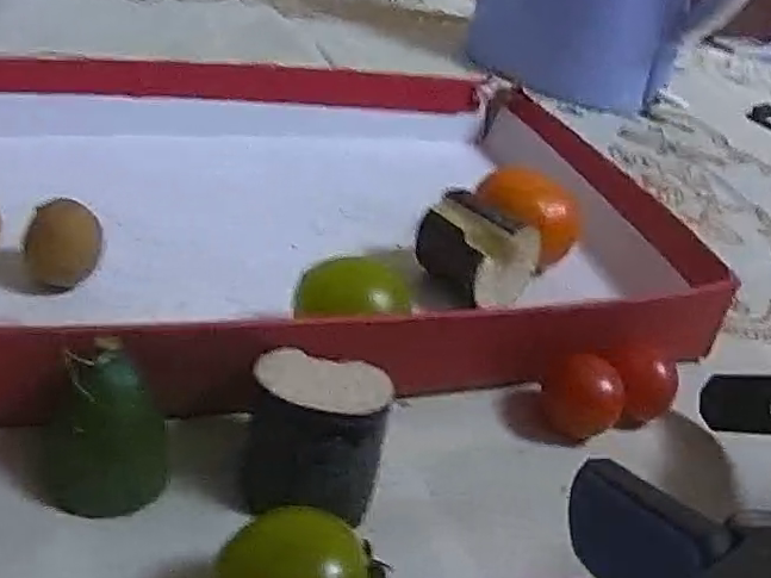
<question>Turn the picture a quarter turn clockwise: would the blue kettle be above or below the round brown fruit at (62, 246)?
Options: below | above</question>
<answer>below</answer>
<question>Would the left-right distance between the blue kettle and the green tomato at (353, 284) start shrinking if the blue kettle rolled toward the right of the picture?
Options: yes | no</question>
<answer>no</answer>
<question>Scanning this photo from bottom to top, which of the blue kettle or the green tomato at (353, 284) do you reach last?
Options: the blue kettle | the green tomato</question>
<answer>the blue kettle</answer>
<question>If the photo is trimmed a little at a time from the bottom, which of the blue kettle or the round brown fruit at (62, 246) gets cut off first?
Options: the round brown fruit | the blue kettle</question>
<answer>the round brown fruit</answer>
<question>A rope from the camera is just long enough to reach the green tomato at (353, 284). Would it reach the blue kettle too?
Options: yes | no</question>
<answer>no</answer>
